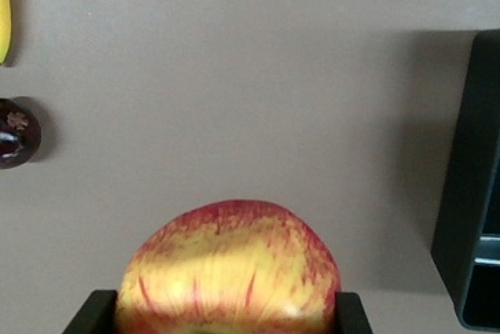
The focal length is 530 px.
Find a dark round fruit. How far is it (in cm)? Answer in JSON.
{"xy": [0, 131], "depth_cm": 43.6}
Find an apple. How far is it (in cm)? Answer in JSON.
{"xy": [227, 303], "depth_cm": 13.2}
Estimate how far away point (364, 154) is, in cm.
49.3
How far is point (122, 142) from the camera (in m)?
0.489
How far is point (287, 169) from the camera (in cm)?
49.5
